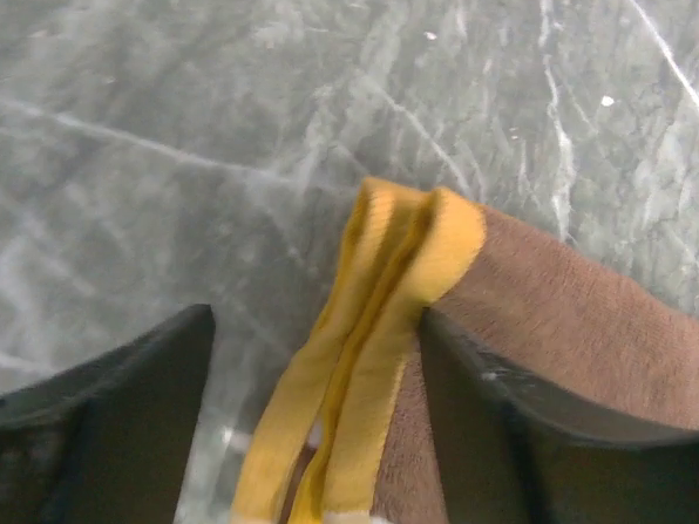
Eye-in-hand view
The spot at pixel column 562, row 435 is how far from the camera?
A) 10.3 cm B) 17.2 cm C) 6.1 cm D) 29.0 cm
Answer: C)
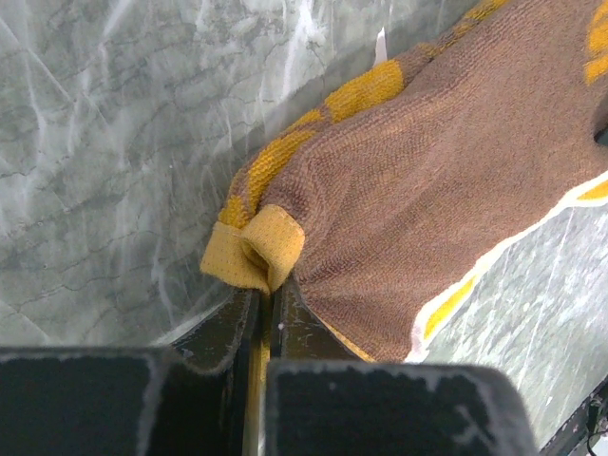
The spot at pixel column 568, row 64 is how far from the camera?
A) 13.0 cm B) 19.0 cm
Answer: B)
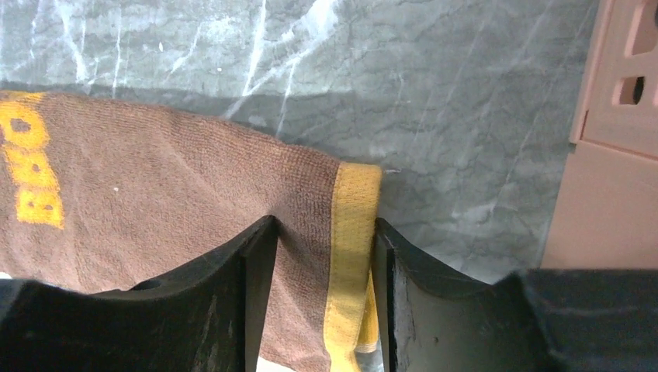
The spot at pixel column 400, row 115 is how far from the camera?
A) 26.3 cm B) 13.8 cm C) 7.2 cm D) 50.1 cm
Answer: B)
